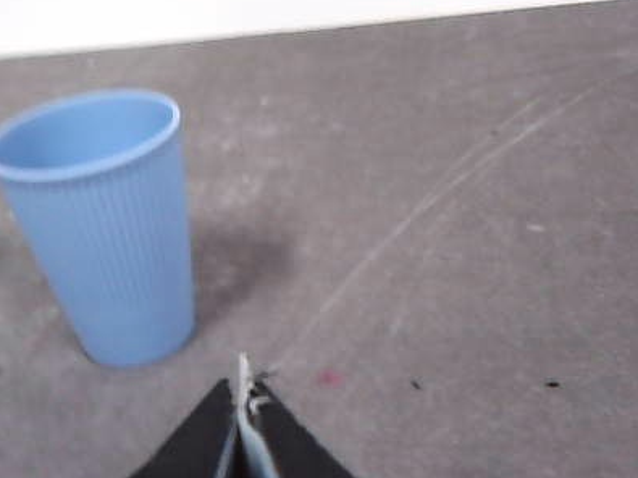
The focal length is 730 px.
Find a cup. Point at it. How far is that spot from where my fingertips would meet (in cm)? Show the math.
Where the fingertips would meet: at (241, 397), depth ≈ 13.4 cm
Cup: at (123, 264), depth ≈ 30.0 cm
Forward = object depth - fingertip depth = 30.0 - 13.4 = 16.6 cm
Right of the fingertips ≈ -4.9 cm
Down from the fingertips ≈ -2.3 cm
Distance = sqrt(forward^2 + right^2 + down^2) = sqrt(16.6^2 + (-4.9)^2 + (-2.3)^2) = 17.5 cm
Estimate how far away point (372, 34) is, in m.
0.683
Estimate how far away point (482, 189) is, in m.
0.419
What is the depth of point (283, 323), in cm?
34.6
